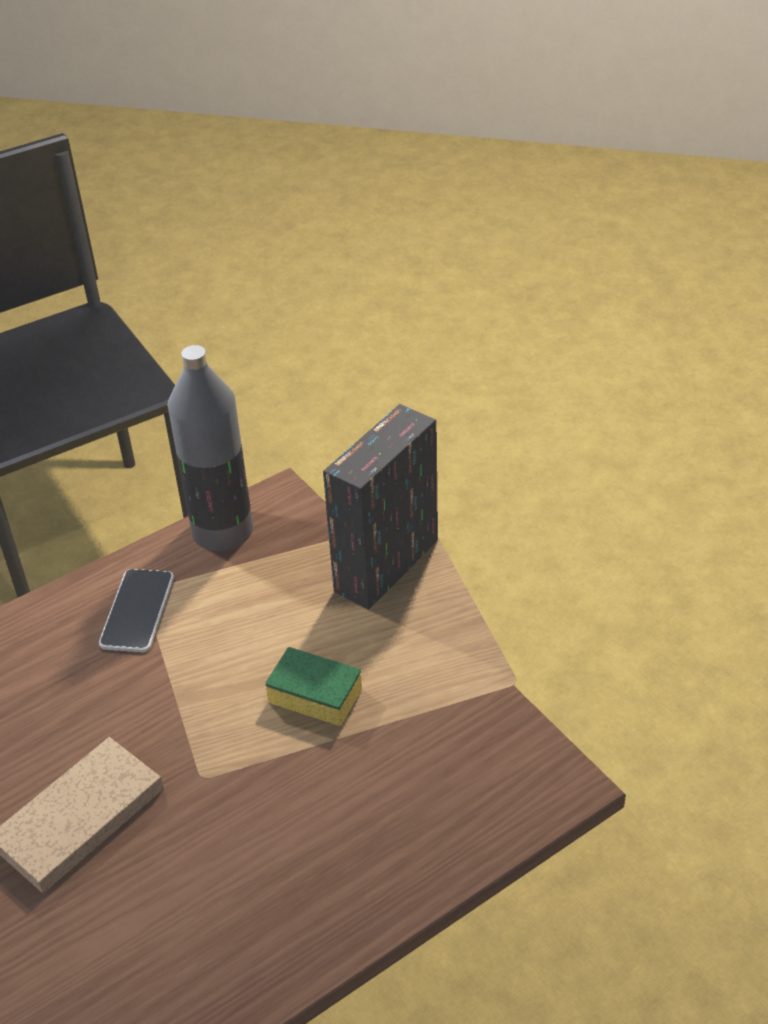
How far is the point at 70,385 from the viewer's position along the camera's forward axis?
2708 mm

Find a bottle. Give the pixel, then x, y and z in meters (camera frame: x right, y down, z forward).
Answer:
(210, 455), at (-0.228, -0.074, 1.773)

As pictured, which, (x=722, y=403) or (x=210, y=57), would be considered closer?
(x=722, y=403)

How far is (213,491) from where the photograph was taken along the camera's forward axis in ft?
5.96

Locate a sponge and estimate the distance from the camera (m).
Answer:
[314, 686], 1.658 m

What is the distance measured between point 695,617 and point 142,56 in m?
2.77

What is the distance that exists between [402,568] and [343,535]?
0.14 meters

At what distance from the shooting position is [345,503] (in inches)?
66.42

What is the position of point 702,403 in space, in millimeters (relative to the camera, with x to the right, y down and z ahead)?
(782, -266, 3320)

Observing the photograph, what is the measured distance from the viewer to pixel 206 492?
1.82 meters

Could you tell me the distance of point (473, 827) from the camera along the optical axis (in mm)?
1547

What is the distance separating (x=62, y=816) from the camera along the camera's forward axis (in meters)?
1.55

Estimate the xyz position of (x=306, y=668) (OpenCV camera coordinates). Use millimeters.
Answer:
(-96, 194, 1680)

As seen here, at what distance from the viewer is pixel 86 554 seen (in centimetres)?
301.1

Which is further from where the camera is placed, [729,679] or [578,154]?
[578,154]

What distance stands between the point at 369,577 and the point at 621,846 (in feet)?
3.09

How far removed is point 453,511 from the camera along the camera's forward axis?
307.0 cm

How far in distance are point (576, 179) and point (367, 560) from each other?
269.1 cm

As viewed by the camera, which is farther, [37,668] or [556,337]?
[556,337]
